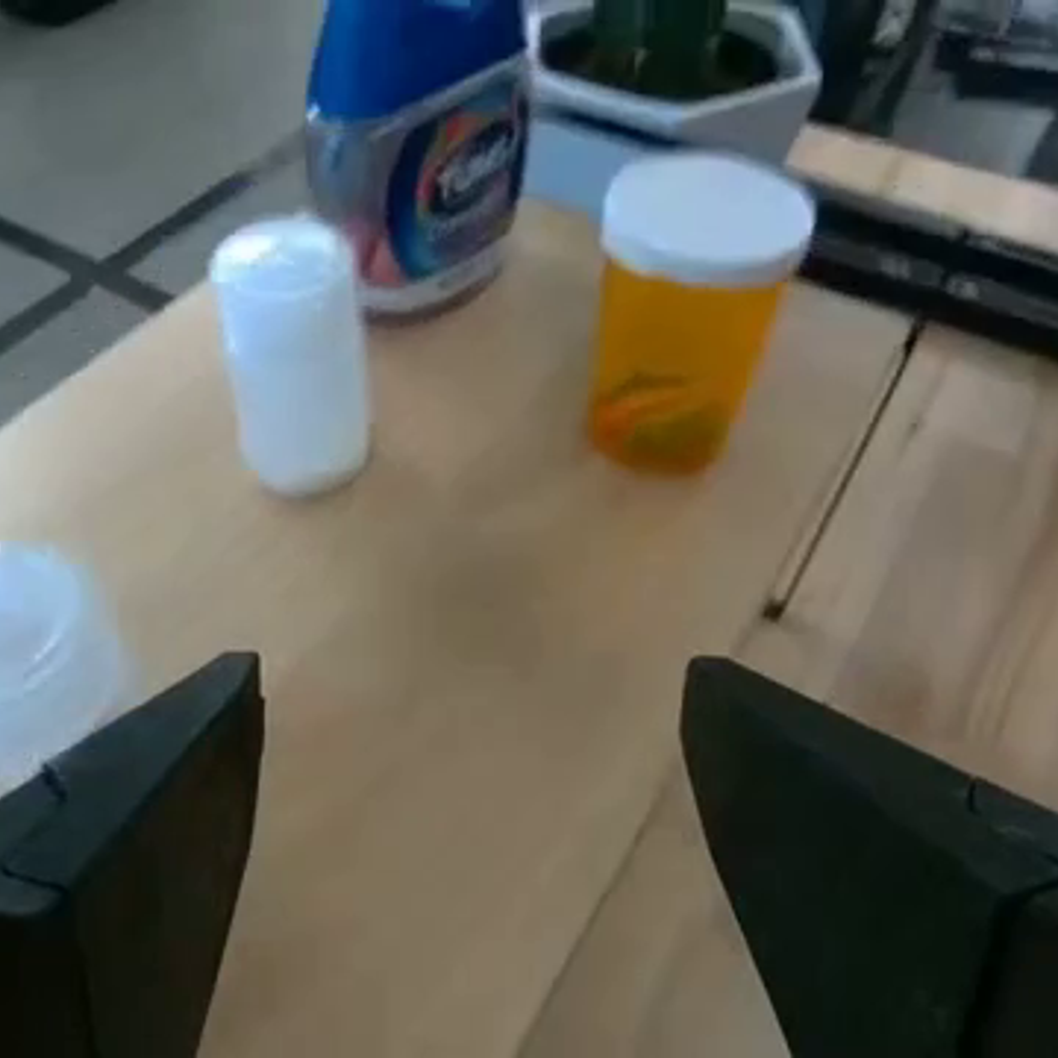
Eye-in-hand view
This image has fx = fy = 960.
Tell me if the small white bottle near (x=286, y=260) would slide into a 1 cm opening without touching the sides.
Answer:
no
Report the longest visible dimension of the small white bottle near (x=286, y=260). [cm]
Answer:
6.5
Longest visible extent of the orange bottle near (x=709, y=218) (cm)?
Answer:
7.6
